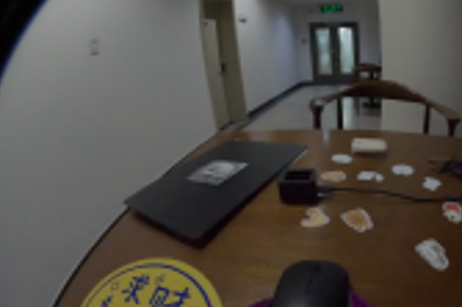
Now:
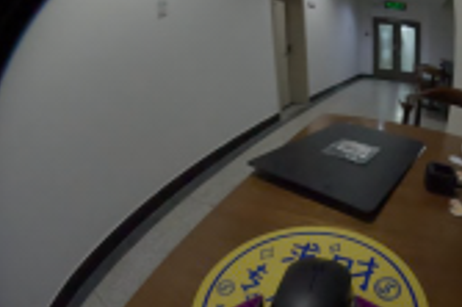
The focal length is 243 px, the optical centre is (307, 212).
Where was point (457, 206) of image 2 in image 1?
[316, 214]
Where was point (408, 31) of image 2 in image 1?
[345, 32]
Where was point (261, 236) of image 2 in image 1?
[114, 271]
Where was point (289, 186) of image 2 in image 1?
[149, 220]
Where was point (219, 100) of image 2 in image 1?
[154, 130]
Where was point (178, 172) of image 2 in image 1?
[122, 207]
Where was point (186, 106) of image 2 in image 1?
[122, 140]
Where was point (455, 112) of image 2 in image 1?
[386, 104]
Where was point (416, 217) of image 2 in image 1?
[253, 236]
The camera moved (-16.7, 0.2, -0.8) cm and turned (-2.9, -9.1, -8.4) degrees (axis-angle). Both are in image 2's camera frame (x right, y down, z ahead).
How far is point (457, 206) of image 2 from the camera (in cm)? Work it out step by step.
Match in image 1: (316, 214)
Lens distortion: too large to triangulate
Depth by eye ≈ 31.4 cm
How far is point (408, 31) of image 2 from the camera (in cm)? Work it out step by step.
Match in image 1: (345, 32)
Lens distortion: too large to triangulate
Depth by eye ≈ 447.6 cm
